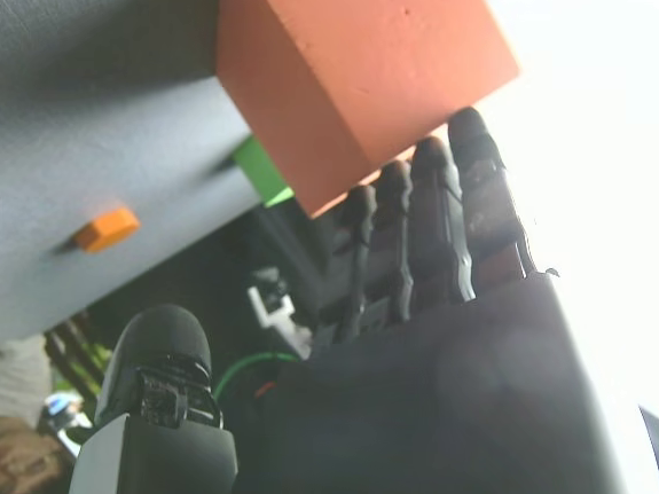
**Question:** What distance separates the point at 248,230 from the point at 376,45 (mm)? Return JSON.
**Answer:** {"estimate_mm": 670}

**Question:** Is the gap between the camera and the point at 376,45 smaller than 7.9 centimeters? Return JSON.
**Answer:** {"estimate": false}

